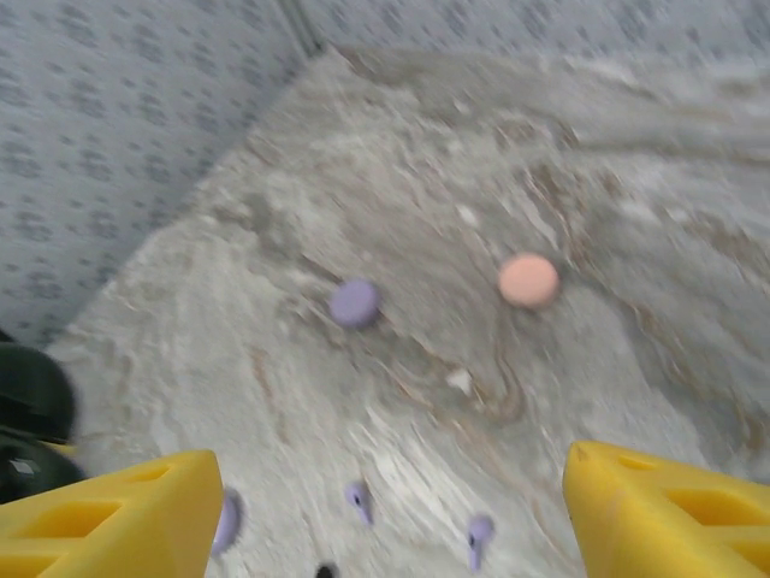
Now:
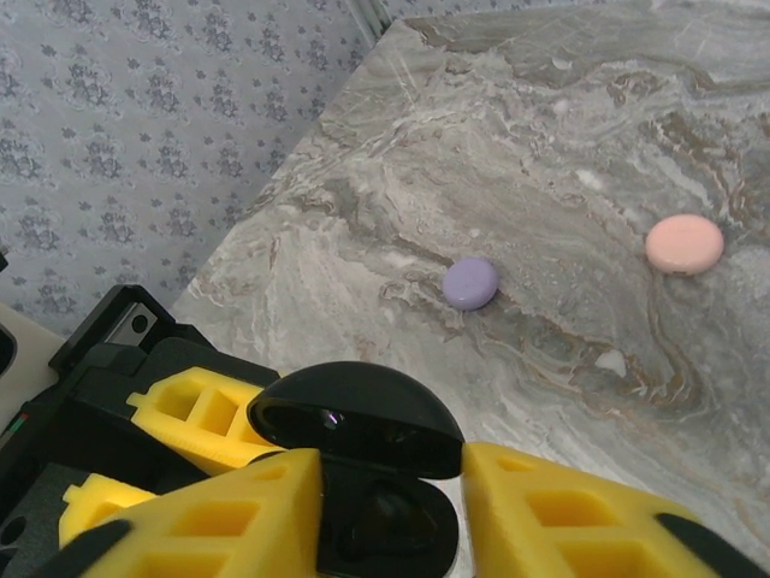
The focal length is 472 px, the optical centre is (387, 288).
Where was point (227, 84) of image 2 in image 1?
[157, 94]
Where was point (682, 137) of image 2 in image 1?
[544, 184]
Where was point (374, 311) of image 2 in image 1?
[271, 323]
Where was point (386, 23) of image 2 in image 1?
[321, 45]
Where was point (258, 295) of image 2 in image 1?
[169, 301]
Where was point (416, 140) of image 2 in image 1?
[330, 164]
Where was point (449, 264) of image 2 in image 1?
[341, 284]
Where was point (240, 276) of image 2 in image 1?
[155, 281]
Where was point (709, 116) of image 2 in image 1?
[567, 168]
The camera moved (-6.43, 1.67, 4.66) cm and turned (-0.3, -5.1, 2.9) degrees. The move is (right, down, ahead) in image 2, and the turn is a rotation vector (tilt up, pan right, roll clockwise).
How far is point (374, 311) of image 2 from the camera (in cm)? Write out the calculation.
Same point in image 1: (271, 323)
Lens distortion: small
Without the rotation = (271, 323) rotated by (0.3, 5.1, -2.9) degrees = (317, 325)
Disparity in x = 317 - 374 = -57 px
Pixels from centre = 317 - 387 = -70 px
Depth = (focal length * move right - pixels from centre * move ahead) / disparity = (472 * (-6.43) - (-70) * 4.66) / (-57) = (-3034.96 - (-326.2)) / (-57) = -2708.76 / (-57) = 47.5 cm
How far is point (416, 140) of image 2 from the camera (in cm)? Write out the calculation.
Same point in image 1: (330, 164)
Lens distortion: small
Without the rotation = (330, 164) rotated by (0.3, 5.1, -2.9) degrees = (366, 164)
Disparity in x = 366 - 416 = -50 px
Pixels from centre = 366 - 387 = -21 px
Depth = (focal length * move right - pixels from centre * move ahead) / disparity = (472 * (-6.43) - (-21) * 4.66) / (-50) = (-3034.96 - (-97.86)) / (-50) = -2937.1 / (-50) = 58.7 cm
